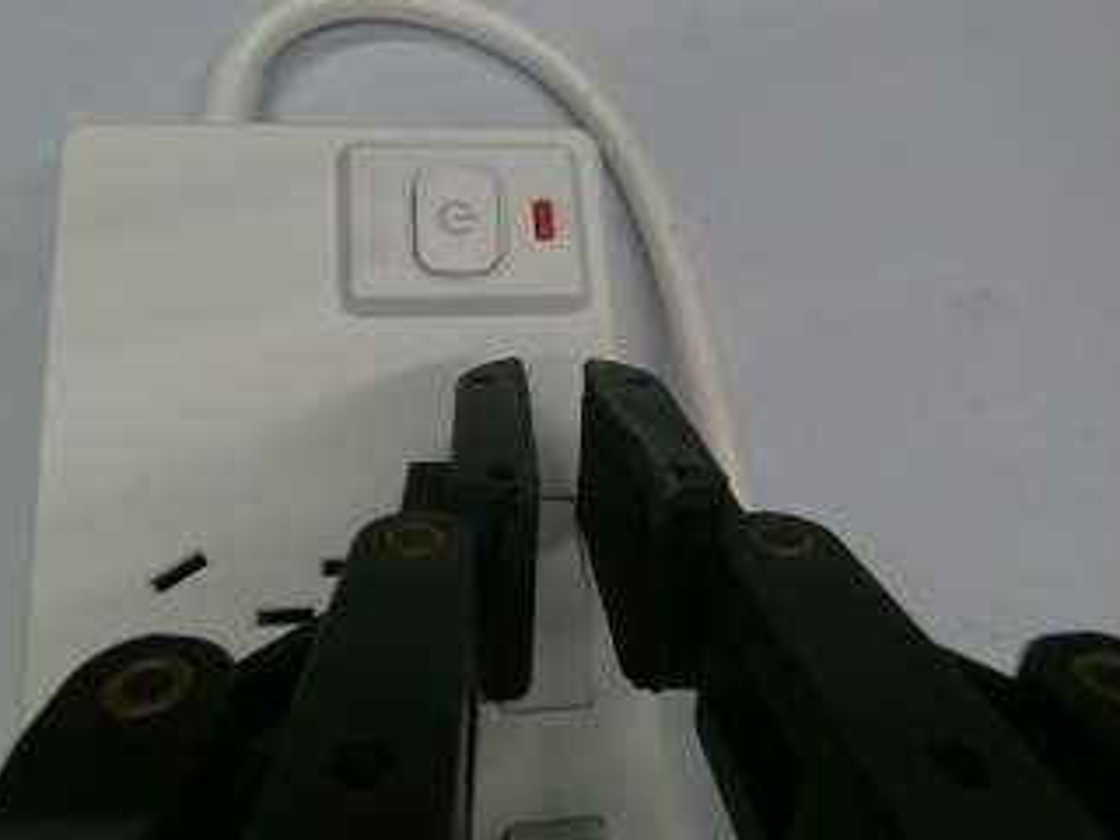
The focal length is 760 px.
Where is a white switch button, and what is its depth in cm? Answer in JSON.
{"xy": [456, 190], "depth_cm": 11.9}
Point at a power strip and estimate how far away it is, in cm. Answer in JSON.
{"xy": [306, 267], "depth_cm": 11.6}
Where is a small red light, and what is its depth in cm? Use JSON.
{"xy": [544, 222], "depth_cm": 12.0}
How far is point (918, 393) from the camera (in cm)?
15.0
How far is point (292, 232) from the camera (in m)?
0.12
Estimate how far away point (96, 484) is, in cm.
10.6
